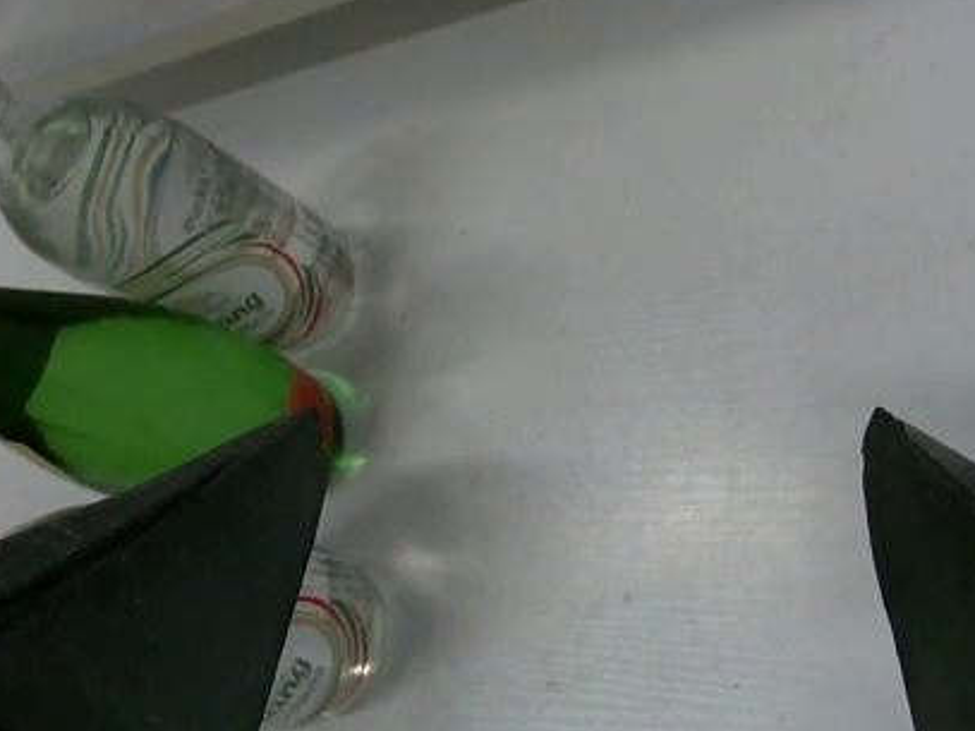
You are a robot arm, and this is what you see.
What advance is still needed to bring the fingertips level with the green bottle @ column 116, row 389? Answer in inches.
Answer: 3.3 in
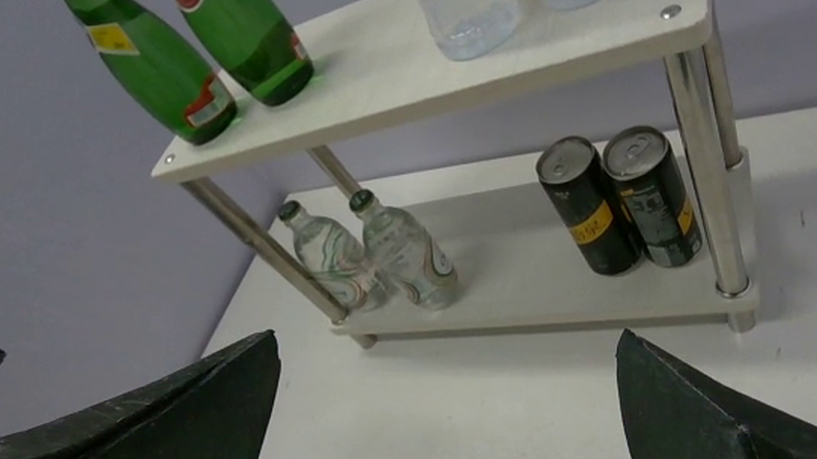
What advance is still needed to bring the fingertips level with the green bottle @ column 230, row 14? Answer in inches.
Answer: 14.2 in
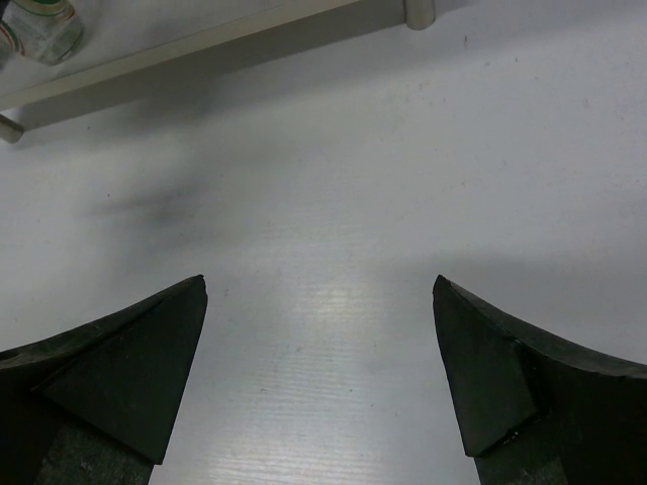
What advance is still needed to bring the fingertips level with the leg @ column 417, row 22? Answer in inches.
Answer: 10.3 in
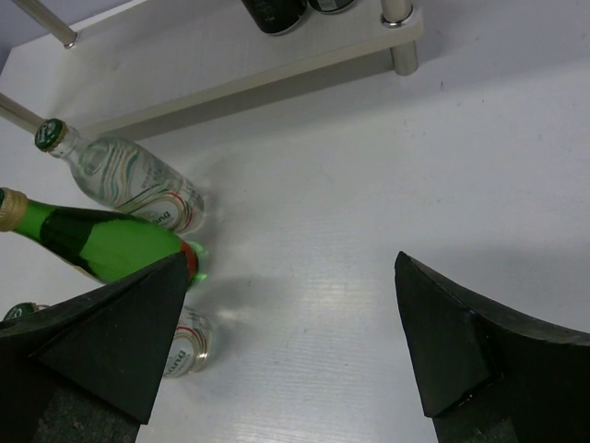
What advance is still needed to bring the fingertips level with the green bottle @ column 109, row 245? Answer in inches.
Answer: 3.3 in
